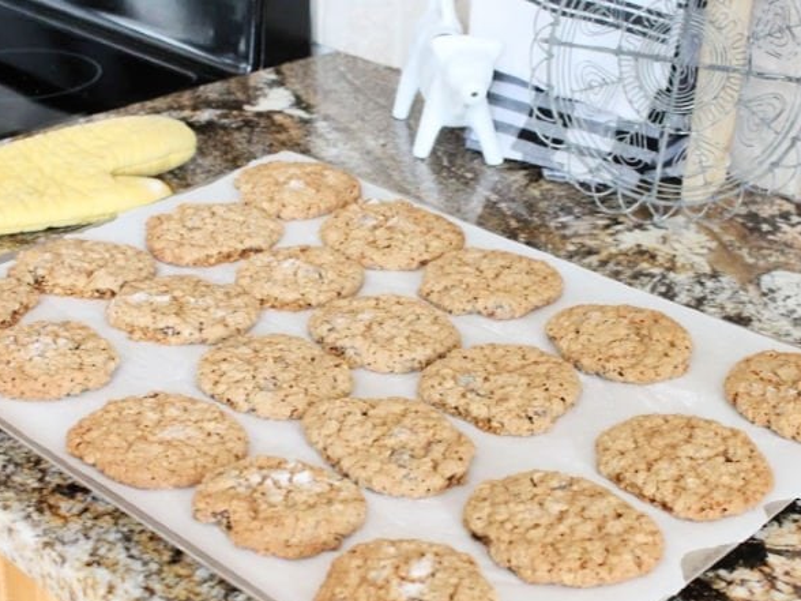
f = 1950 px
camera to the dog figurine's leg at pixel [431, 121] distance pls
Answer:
118.3 centimeters
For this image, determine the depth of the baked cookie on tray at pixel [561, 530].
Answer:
82.8 centimeters
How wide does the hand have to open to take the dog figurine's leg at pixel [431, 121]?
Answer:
1.4 centimeters
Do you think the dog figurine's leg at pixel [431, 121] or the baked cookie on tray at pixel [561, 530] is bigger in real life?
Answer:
the baked cookie on tray
